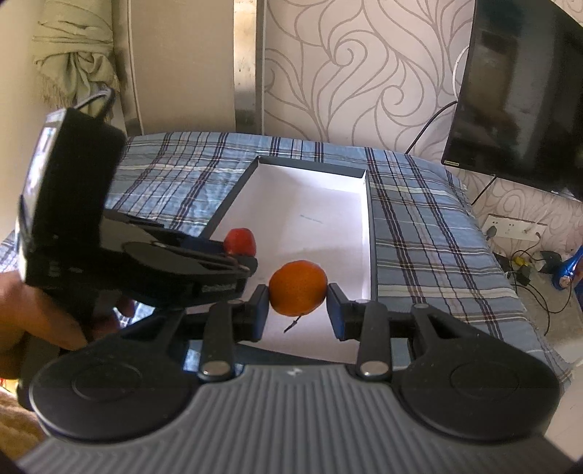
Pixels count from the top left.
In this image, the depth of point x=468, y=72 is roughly 41.9 cm.
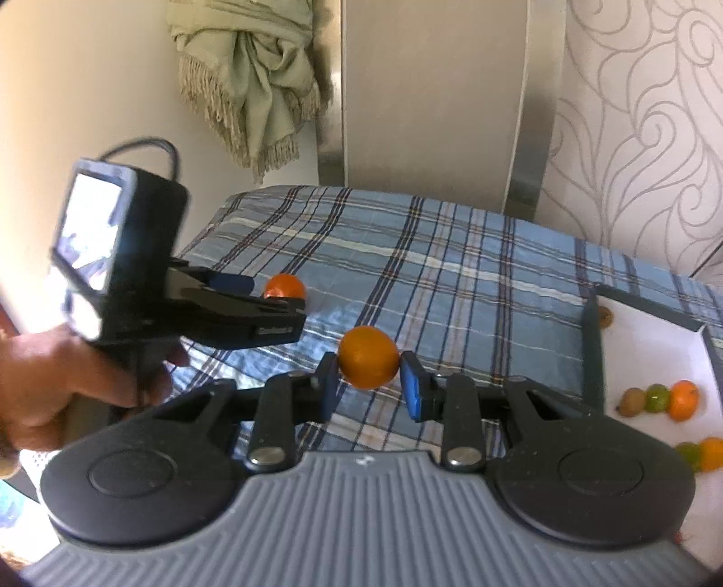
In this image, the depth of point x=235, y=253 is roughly 39.1 cm.
